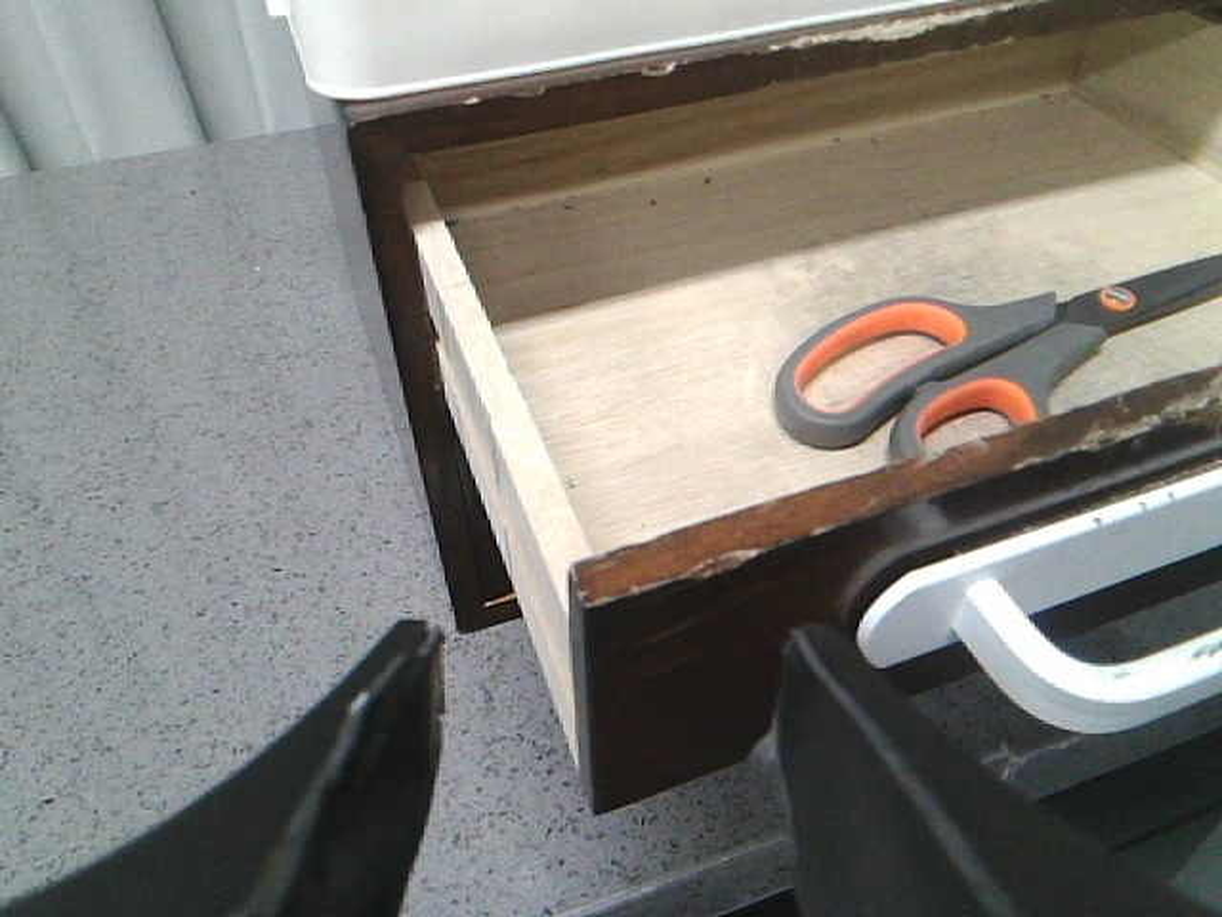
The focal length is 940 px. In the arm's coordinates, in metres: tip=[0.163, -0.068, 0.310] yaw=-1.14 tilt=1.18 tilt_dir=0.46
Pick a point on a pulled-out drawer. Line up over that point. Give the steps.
Pulled-out drawer: pixel (764, 574)
Spot straight below the gripper: below the image
Offset right in the image ≈ 0.026 m
Offset up in the image ≈ 0.037 m
Image right, in the arm's axes = (cos(yaw), sin(yaw)) = (cos(-1.14), sin(-1.14)) = (0.418, -0.909)
Image up, in the arm's axes = (-sin(yaw), cos(yaw)) = (0.909, 0.418)
Move = offset right · image right + offset up · image up = 0.026 · (0.418, -0.909) + 0.037 · (0.909, 0.418) = (0.045, -0.008) m
Goal = tip + move = (0.163, -0.068) + (0.045, -0.008) = (0.208, -0.076) m
Length of the move = √(0.045² + (-0.008)²) = 0.046 m
Lined up before moving (within 0.02 m)? 0.046 ≥ 0.02, so no
